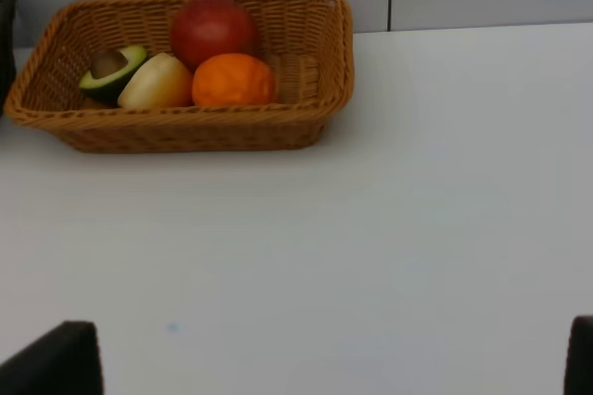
Is the tan basket at (180,124) less than 9 inches from where the fingers end? (yes/no) -> No.
